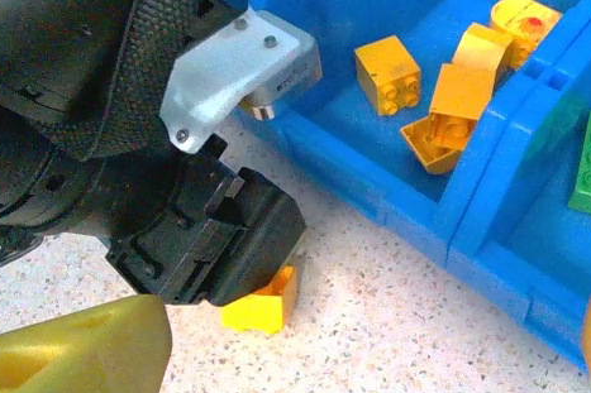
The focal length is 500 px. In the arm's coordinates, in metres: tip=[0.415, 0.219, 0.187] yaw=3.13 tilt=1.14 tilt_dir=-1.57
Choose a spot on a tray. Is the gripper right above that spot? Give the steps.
Tray: pixel (391, 195)
Going straight down, the gripper lands: below the picture
Offset right in the picture ≈ 0.005 m
Offset up in the picture ≈ 0.100 m
Picture right, in the arm's axes = (cos(yaw), sin(yaw)) = (cos(3.13), sin(3.13)) = (-1.000, 0.012)
Picture up, in the arm's axes = (-sin(yaw), cos(yaw)) = (-0.012, -1.000)
Move = offset right · picture right + offset up · picture up = 0.005 · (-1.000, 0.012) + 0.100 · (-0.012, -1.000) = (-0.006, -0.100) m
Goal = tip + move = (0.415, 0.219) + (-0.006, -0.100) = (0.409, 0.119) m
Distance to move = √((-0.006)² + (-0.100)²) = 0.100 m
Lined up (within 0.02 m)? 0.100 ≥ 0.02, so no
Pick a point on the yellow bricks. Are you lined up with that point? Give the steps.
Yellow bricks: pixel (448, 100)
Going straight down, the gripper lands: below the picture
Offset right in the picture ≈ 0.038 m
Offset up in the picture ≈ 0.156 m
Picture right, in the arm's axes = (cos(yaw), sin(yaw)) = (cos(3.13), sin(3.13)) = (-1.000, 0.012)
Picture up, in the arm's axes = (-sin(yaw), cos(yaw)) = (-0.012, -1.000)
Move = offset right · picture right + offset up · picture up = 0.038 · (-1.000, 0.012) + 0.156 · (-0.012, -1.000) = (-0.040, -0.156) m
Goal = tip + move = (0.415, 0.219) + (-0.040, -0.156) = (0.375, 0.063) m
Distance to move = √((-0.040)² + (-0.156)²) = 0.161 m
Lined up (within 0.02 m)? 0.161 ≥ 0.02, so no
